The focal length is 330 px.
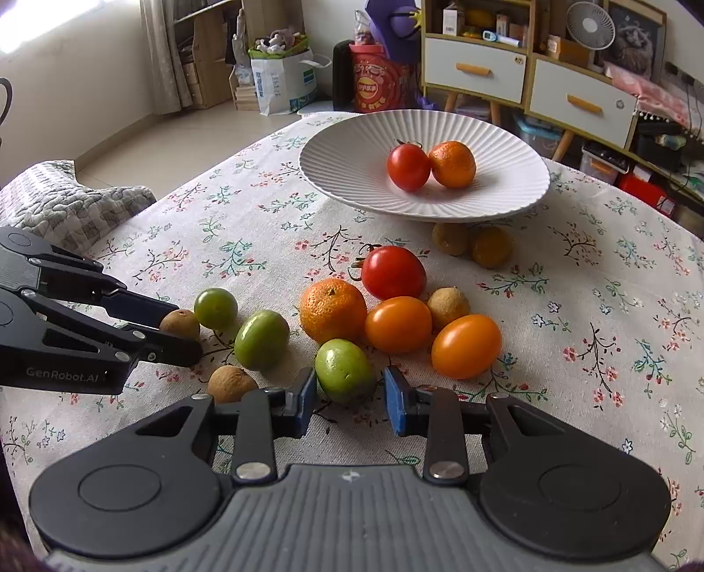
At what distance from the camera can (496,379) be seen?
15.7 cm

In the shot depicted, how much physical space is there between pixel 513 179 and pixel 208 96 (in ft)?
7.01

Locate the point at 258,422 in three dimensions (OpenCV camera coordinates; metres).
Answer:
(-0.023, 0.031, 0.076)

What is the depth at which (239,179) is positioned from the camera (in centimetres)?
32.1

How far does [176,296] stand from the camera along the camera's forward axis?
21.6cm

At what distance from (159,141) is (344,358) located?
1.88 metres

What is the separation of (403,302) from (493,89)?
3.554ft

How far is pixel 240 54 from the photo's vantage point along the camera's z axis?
4.044ft

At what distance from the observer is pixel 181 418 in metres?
0.08

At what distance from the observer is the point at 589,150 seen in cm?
80.2

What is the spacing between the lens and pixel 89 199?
0.27m

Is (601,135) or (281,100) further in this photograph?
(281,100)

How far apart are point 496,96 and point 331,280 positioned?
3.567 ft

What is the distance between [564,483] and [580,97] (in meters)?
1.14

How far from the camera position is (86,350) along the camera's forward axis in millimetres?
99

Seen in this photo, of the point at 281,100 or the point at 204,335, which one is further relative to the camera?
the point at 281,100

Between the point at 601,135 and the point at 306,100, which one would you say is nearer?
the point at 601,135

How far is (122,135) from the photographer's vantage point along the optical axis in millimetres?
1566

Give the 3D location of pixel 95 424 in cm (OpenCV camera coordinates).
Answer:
(-15.9, 7.9, 14.8)

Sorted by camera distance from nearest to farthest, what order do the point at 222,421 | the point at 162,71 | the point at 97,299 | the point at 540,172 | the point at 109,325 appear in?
the point at 222,421
the point at 109,325
the point at 97,299
the point at 540,172
the point at 162,71

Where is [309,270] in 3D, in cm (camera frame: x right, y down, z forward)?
(-2.7, -1.9, 22.2)

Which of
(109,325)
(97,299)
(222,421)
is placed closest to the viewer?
(222,421)

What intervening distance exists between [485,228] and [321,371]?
14.5 cm
